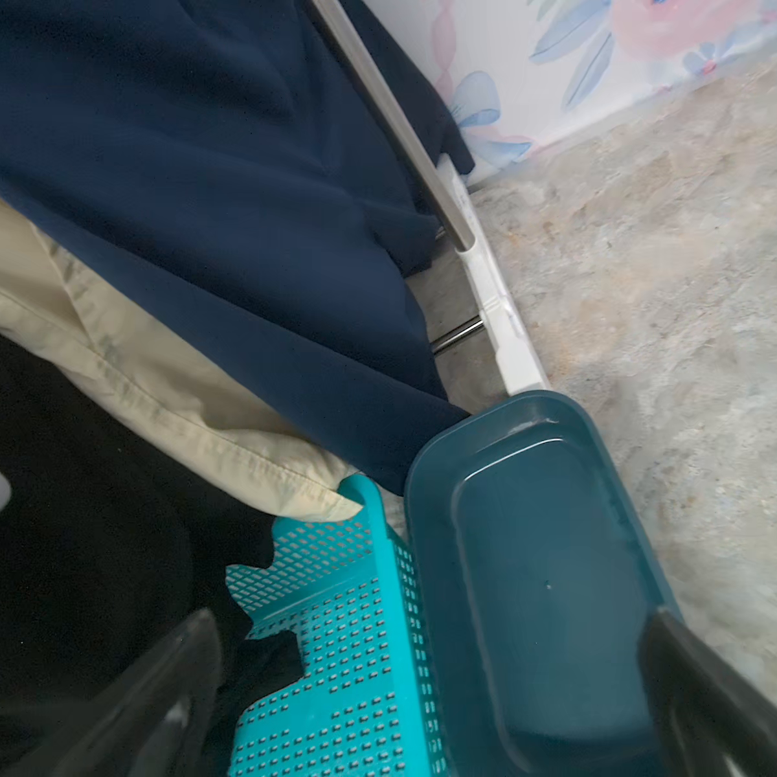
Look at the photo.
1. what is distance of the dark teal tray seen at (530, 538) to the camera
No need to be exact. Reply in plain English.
It's about 363 millimetres away.
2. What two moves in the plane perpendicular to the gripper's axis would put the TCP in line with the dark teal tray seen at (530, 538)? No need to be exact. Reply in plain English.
You'd move 74 millimetres right and 178 millimetres down.
